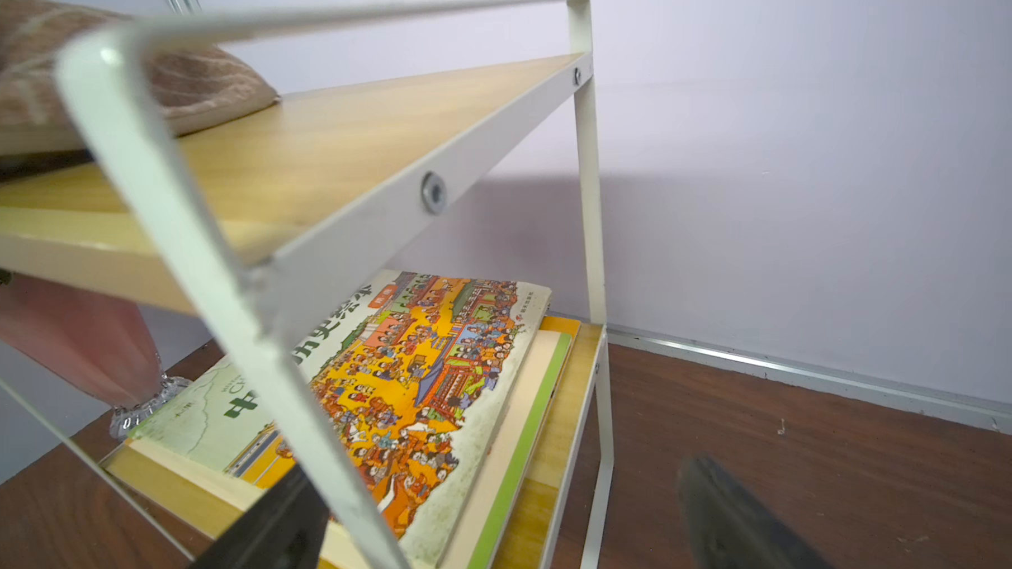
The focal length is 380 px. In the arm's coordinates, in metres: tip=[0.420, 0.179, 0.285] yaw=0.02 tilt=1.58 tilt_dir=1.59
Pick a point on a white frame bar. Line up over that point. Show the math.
White frame bar: at (100, 99)
Going straight down, the gripper lands: below the picture
Error right in the picture ≈ -0.038 m
Error up in the picture ≈ -0.010 m (measured in the arm's xy plane; from this camera angle, the point appears above the landing spot)
Picture right, in the arm's axes = (cos(yaw), sin(yaw)) = (cos(0.02), sin(0.02)) = (1.000, 0.020)
Picture up, in the arm's axes = (-sin(yaw), cos(yaw)) = (-0.020, 1.000)
Move = error right × picture right + error up × picture up = -0.038 × (1.000, 0.020) + (-0.010) × (-0.020, 1.000) = (-0.038, -0.011) m
Target = tip + move = (0.420, 0.179) + (-0.038, -0.011) = (0.382, 0.168) m
Length of the move = √((-0.038)² + (-0.011)²) = 0.040 m
Lined up to begin with (within 0.02 m)? 0.040 ≥ 0.02, so no
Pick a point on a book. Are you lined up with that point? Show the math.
Book: at (410, 367)
Going straight down, the gripper lands: below the picture
Error right in the picture ≈ -0.067 m
Error up in the picture ≈ 0.143 m
Picture right, in the arm's axes = (cos(yaw), sin(yaw)) = (cos(0.02), sin(0.02)) = (1.000, 0.020)
Picture up, in the arm's axes = (-sin(yaw), cos(yaw)) = (-0.020, 1.000)
Move = error right × picture right + error up × picture up = -0.067 × (1.000, 0.020) + 0.143 × (-0.020, 1.000) = (-0.070, 0.142) m
Target = tip + move = (0.420, 0.179) + (-0.070, 0.142) = (0.350, 0.321) m
Length of the move = √((-0.070)² + 0.142²) = 0.158 m
Lined up (within 0.02 m)? 0.158 ≥ 0.02, so no
